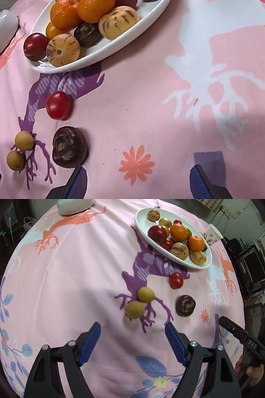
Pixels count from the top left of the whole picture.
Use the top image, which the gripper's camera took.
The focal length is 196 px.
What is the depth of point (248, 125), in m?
0.138
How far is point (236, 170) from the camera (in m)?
0.133
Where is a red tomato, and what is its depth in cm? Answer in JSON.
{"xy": [59, 105], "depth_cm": 20.3}
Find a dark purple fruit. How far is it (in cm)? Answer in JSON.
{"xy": [69, 146], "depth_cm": 18.0}
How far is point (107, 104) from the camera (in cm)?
20.1
